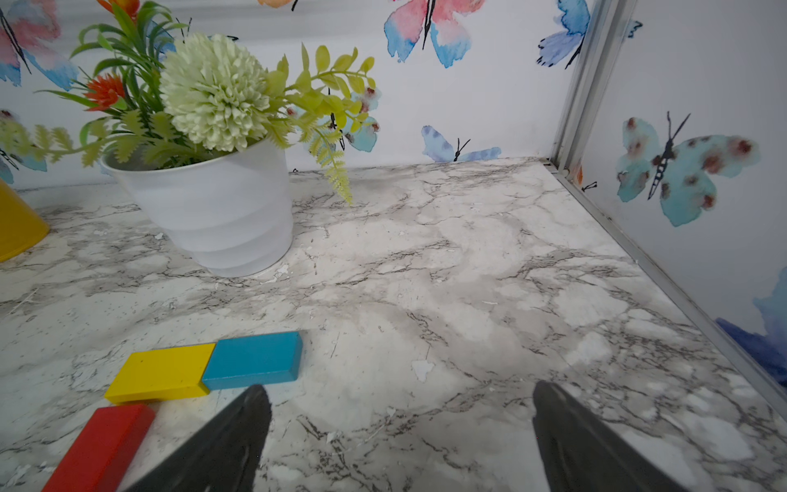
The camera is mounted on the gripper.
**Please give the horizontal and the vertical move that line up the jaws with the white flower pot at pixel (x=213, y=208). [cm] Positive means right and up.**
(-13.9, 1.7)

**How much further along its pointing direction must the tool tip go to reach the level of the white flower pot at pixel (x=213, y=208)? [cm]**
13.3

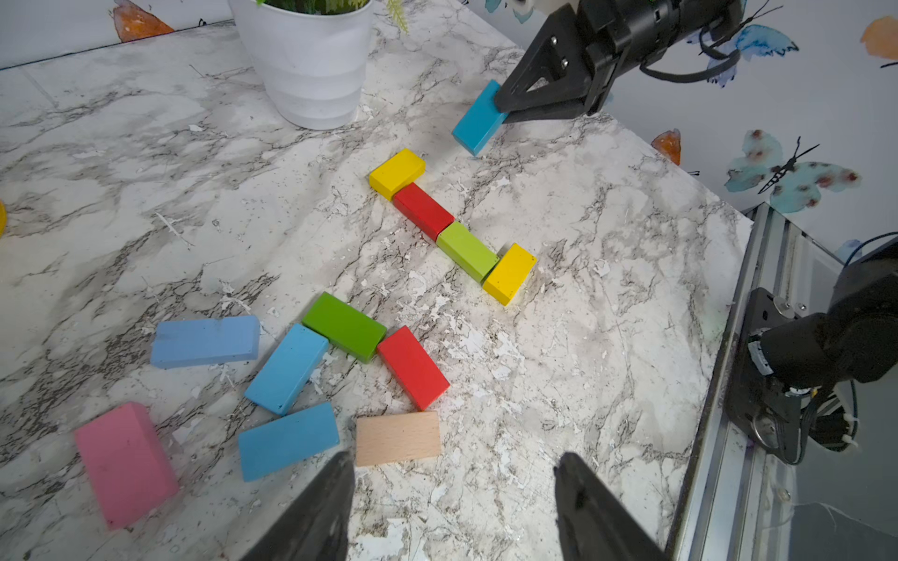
**How much further along its pointing direction must the tool tip go to reach the level of the tan block? [cm]**
9.3

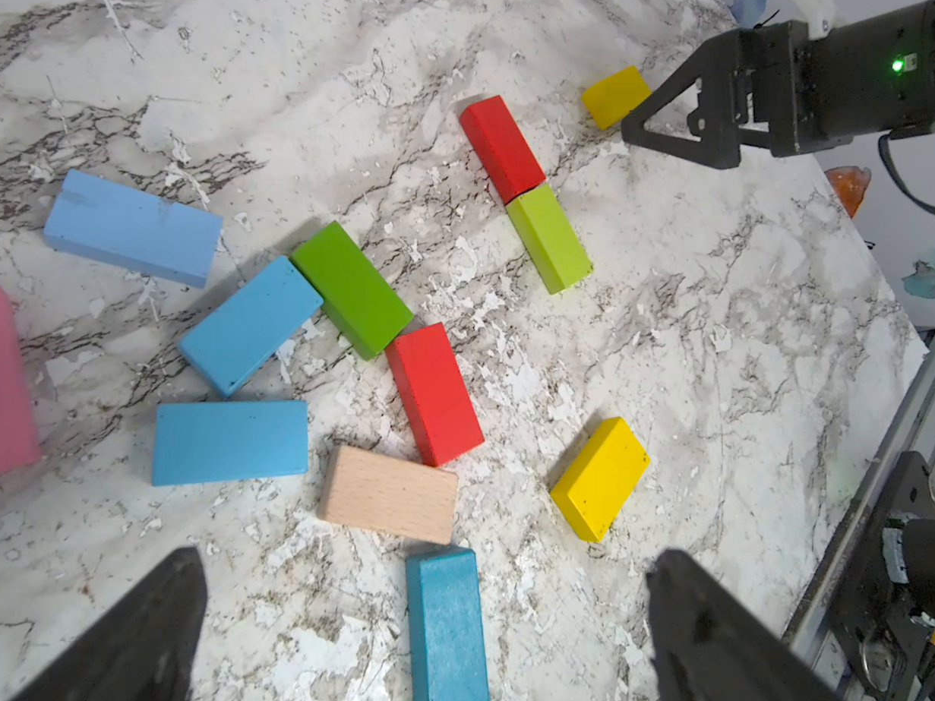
**How much further along its pointing direction must the tool tip go to reach the level of the teal block at pixel (x=445, y=636)? [cm]**
6.9

